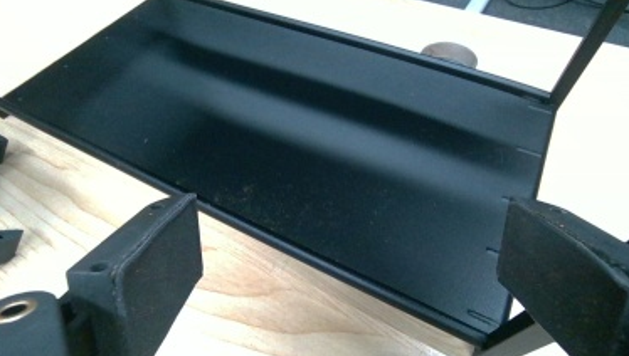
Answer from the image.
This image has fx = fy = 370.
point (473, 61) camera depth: 11.8 in
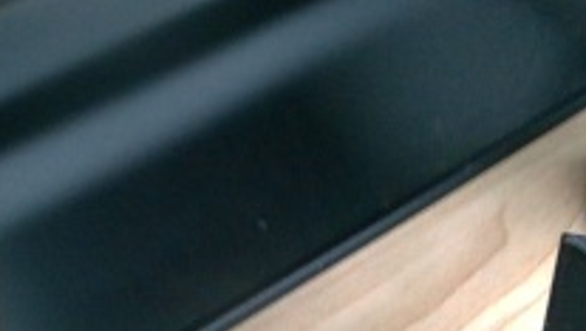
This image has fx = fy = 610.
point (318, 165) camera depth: 10.0 in
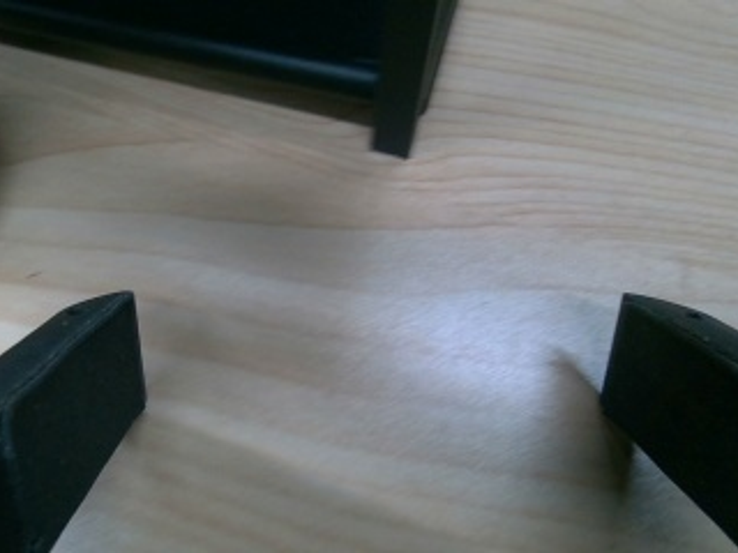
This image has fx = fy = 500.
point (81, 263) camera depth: 5.7 in
